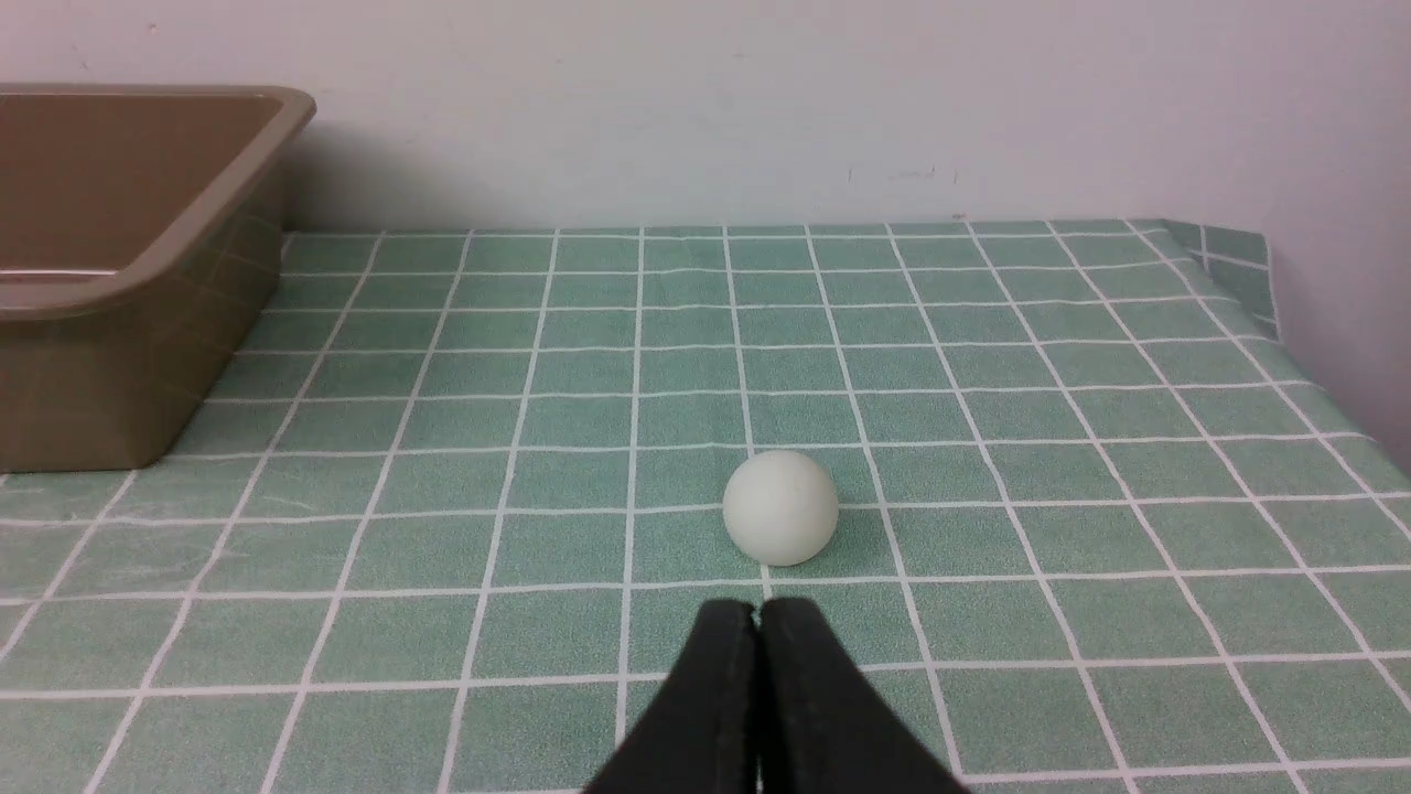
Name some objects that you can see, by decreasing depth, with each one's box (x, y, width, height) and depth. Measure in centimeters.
1. brown bin: [0, 85, 314, 387], 51.7 cm
2. white ball: [723, 450, 116, 116], 33.9 cm

